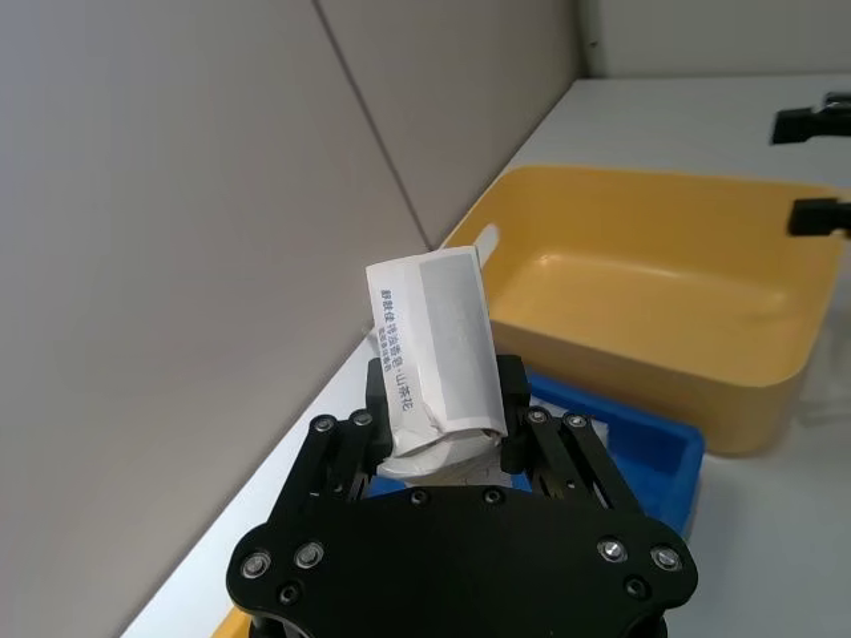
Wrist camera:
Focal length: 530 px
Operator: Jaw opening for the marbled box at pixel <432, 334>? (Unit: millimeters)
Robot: 33mm
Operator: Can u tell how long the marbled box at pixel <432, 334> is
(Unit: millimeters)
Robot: 64mm
